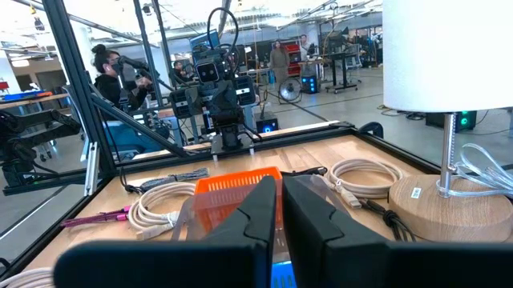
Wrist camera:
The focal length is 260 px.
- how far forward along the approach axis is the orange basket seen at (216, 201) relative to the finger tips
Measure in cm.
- 22.8 cm.
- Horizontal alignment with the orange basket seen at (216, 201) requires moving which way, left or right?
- Left.
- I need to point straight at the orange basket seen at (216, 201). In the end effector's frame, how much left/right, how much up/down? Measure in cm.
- Left by 6.7 cm, down by 15.6 cm.
